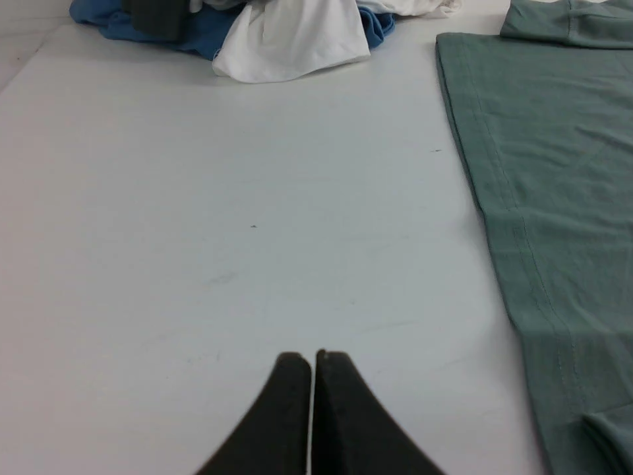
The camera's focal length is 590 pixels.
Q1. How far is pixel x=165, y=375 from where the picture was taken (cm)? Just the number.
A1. 28.8

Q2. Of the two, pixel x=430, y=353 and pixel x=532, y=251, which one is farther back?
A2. pixel x=532, y=251

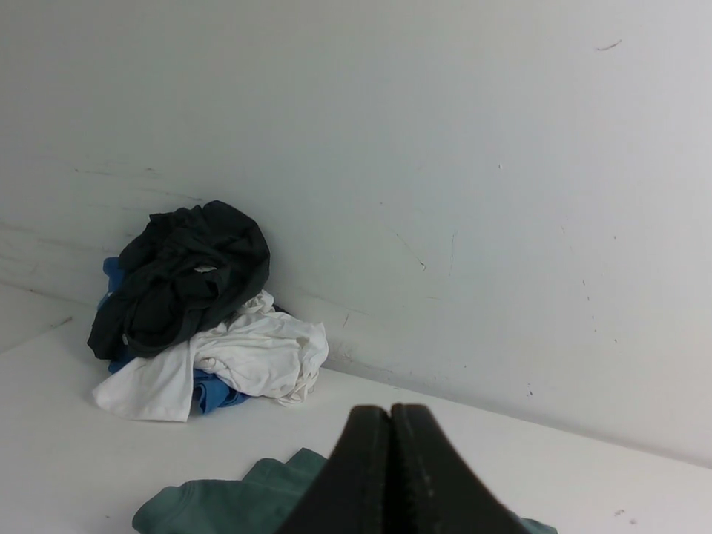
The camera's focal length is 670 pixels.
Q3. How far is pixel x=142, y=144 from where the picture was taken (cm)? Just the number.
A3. 101.9

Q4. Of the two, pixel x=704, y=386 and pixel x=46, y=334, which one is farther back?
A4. pixel x=46, y=334

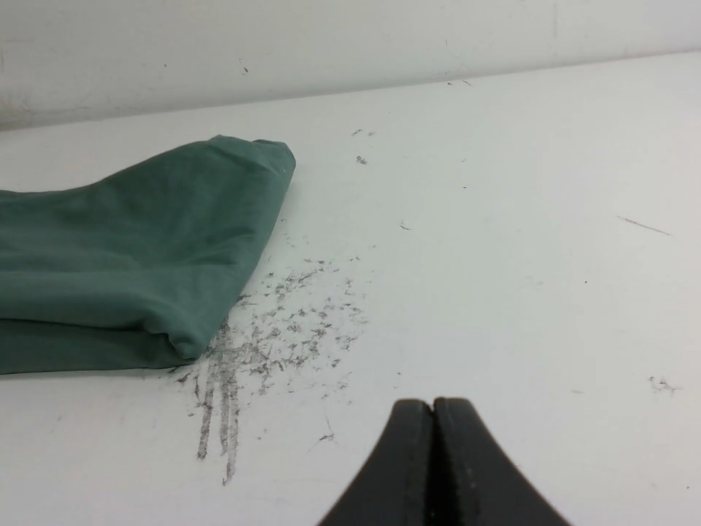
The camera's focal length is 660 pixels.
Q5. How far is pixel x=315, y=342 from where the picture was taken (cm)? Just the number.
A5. 37.8

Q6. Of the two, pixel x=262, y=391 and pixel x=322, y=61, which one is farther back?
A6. pixel x=322, y=61

